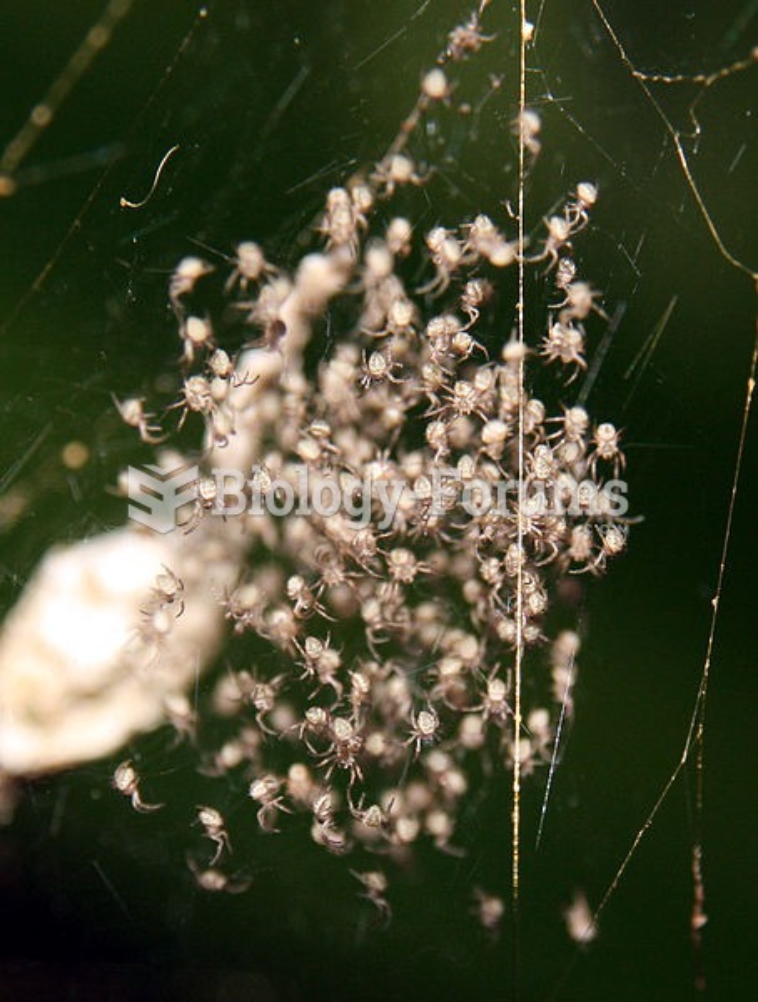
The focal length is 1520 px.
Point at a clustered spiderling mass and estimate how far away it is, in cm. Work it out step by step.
Location: (424, 570)
Opposite edges: (364, 890), (458, 29)
Size in the image = √((458 − 364)² + (890 − 29)²) = 866 px
True size ≈ 3.4 cm
Distance = focal length × true size ÷ size in the image = 1520 × 3.4 ÷ 866 = 6.0 cm
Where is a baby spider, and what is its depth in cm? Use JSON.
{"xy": [343, 748], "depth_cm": 6.1}
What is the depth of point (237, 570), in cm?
6.0
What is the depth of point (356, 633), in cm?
6.1
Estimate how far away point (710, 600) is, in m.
0.06
